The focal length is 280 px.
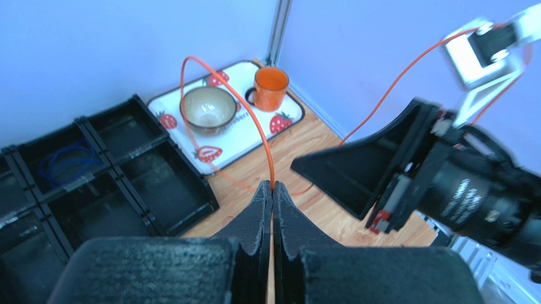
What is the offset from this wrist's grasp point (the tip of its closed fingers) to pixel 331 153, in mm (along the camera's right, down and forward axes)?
(49, -20, 84)

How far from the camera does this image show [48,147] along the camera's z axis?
565mm

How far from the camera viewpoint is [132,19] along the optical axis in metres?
0.519

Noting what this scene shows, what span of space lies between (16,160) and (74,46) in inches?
8.88

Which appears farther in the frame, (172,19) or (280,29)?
(280,29)

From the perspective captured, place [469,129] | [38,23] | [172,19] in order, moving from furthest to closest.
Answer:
[172,19] > [38,23] > [469,129]

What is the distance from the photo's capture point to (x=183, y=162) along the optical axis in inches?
21.57

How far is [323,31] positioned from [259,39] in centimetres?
20.1

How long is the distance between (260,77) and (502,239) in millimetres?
615

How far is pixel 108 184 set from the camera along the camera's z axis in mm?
532

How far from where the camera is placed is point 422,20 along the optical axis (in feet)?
1.694

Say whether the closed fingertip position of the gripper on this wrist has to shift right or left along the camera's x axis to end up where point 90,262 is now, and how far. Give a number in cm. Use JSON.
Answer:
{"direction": "left", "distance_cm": 2.1}

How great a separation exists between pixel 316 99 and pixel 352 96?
13.7cm

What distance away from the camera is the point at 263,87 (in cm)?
67.2

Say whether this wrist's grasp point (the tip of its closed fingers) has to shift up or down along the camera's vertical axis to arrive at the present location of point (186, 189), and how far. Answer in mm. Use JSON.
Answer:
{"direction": "down", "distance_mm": 56}

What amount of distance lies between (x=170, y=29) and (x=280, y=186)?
58.5 cm

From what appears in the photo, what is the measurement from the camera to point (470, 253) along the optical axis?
2.097ft

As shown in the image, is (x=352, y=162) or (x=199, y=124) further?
(x=199, y=124)

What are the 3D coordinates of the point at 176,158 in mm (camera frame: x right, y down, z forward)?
(-202, 9, 569)

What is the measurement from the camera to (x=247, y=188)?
0.624 metres

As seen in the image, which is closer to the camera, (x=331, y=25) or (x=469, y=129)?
(x=469, y=129)

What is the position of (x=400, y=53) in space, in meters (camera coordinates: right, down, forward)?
(0.268, -0.215, 0.578)

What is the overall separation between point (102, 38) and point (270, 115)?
1.333 feet

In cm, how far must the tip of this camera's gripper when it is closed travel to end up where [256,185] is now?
48.6

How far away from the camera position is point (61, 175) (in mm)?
556

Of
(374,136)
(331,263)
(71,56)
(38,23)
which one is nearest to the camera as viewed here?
(331,263)

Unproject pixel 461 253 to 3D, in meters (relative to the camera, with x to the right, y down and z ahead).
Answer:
(0.438, 0.232, 0.636)
